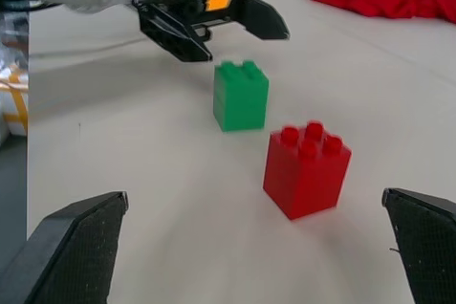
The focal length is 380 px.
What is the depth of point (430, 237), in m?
0.081
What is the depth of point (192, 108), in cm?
30.2
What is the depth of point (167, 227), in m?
0.193
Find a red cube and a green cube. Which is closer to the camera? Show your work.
Red cube: pixel (308, 158), depth ≈ 18.6 cm
Green cube: pixel (240, 85), depth ≈ 25.7 cm
Depths: 18.6 < 25.7
Closer to the camera: red cube
